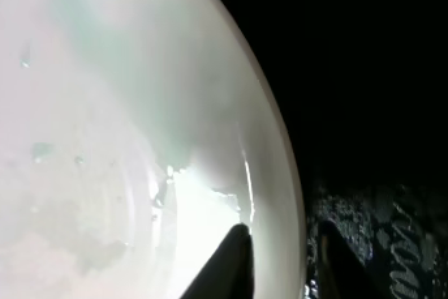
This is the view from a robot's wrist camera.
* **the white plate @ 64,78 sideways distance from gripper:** Left 6 centimeters.
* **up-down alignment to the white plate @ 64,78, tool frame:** Up 3 centimeters.
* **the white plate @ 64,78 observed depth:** 11 centimeters.
